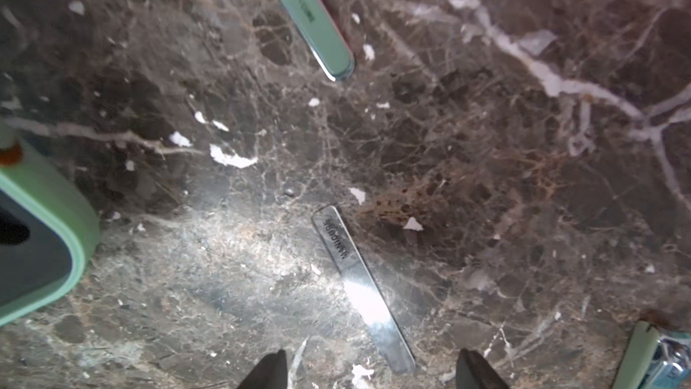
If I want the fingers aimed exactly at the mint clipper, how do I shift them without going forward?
Go 2.1 cm to the left and 9.9 cm up.
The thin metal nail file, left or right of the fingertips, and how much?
Best guess: 0.3 cm to the left.
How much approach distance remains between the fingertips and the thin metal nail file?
4.4 cm along the approach axis.
